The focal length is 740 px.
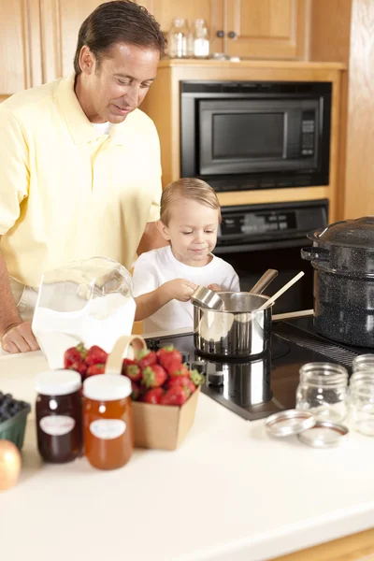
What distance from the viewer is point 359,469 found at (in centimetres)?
107

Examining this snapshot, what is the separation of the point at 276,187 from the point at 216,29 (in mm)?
736

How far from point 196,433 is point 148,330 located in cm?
86

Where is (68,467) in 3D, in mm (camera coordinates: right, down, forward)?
(-173, 273, 1082)

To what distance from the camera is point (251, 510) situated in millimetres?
956

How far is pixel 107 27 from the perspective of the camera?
1.78m

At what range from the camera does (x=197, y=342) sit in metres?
1.54

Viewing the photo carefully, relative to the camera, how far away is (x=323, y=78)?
10.7ft

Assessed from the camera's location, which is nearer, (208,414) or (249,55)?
(208,414)

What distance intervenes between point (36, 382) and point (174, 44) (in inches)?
91.3

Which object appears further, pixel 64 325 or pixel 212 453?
pixel 64 325

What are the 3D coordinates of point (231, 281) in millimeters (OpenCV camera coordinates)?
(123, 4, 2053)

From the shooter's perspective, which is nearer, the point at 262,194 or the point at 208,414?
the point at 208,414

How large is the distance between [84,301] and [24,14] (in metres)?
1.83

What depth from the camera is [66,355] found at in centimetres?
118

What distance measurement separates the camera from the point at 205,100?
119 inches

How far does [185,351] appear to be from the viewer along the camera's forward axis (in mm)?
1568

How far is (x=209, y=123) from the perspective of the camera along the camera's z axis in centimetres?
304

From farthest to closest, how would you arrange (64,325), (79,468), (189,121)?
(189,121), (64,325), (79,468)

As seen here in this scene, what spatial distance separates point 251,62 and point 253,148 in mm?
353

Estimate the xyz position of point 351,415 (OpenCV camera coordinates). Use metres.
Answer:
(0.27, 0.22, 1.23)

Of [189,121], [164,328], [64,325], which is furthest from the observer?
[189,121]

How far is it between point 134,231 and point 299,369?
0.93 meters
